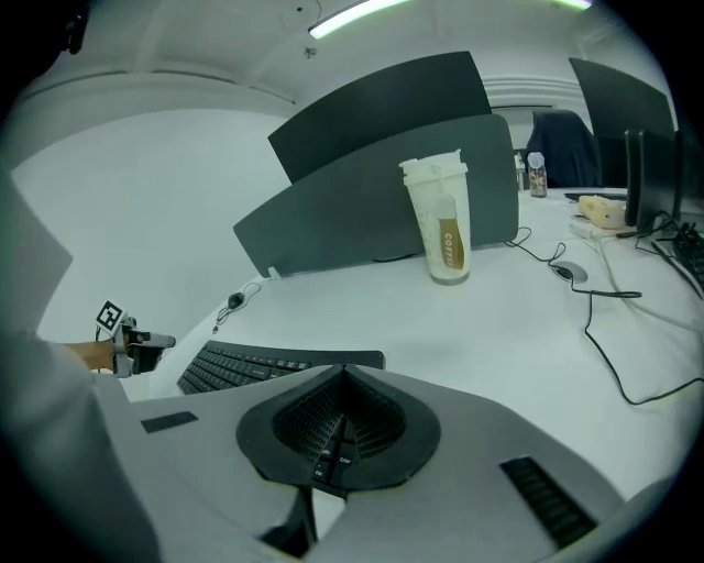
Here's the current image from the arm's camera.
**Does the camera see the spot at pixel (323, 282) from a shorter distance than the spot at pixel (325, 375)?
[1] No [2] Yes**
[1] No

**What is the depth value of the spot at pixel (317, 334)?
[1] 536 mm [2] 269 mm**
[2] 269 mm

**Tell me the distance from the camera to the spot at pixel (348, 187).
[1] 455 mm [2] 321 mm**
[2] 321 mm

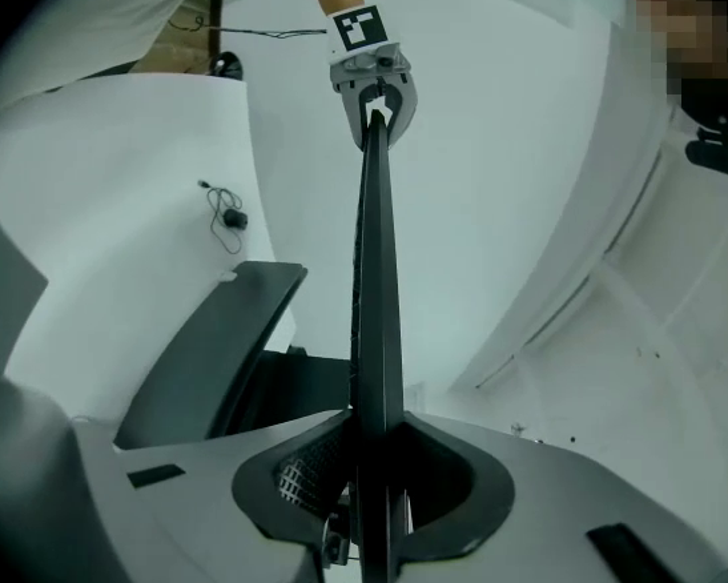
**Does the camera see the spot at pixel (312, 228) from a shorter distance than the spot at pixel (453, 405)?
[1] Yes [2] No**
[1] Yes

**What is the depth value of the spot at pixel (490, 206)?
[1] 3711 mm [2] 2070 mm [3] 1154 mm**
[3] 1154 mm

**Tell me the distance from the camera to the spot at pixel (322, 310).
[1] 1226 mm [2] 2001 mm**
[2] 2001 mm

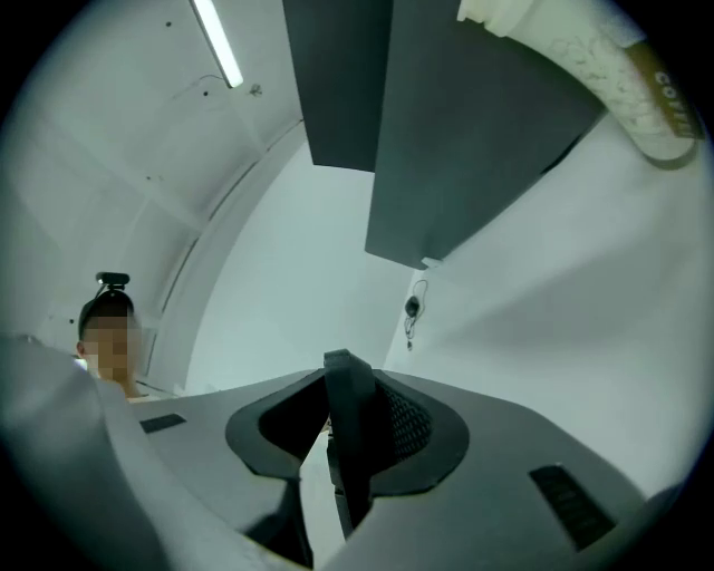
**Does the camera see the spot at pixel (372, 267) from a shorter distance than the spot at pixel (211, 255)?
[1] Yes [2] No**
[1] Yes

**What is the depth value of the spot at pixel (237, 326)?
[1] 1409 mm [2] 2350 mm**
[1] 1409 mm

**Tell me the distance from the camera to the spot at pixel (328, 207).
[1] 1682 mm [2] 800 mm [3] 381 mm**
[1] 1682 mm

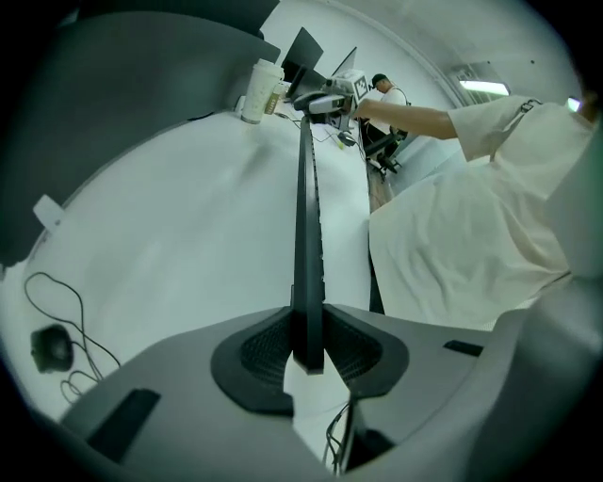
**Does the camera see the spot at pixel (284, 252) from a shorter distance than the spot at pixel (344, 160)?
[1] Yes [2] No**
[1] Yes

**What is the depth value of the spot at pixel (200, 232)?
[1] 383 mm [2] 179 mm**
[2] 179 mm

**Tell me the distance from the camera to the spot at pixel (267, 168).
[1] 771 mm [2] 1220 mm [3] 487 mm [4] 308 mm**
[4] 308 mm

